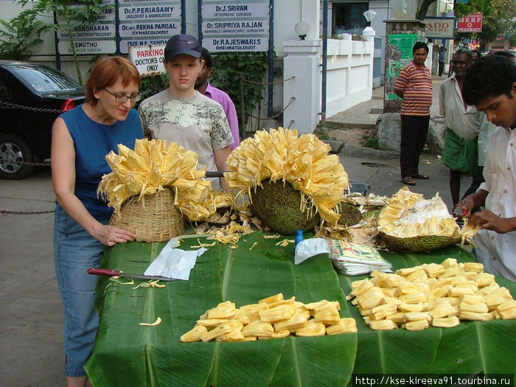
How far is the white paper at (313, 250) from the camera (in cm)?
228.1
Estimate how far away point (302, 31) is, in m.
9.51
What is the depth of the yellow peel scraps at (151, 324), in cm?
184.8
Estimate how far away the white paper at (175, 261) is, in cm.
224.0
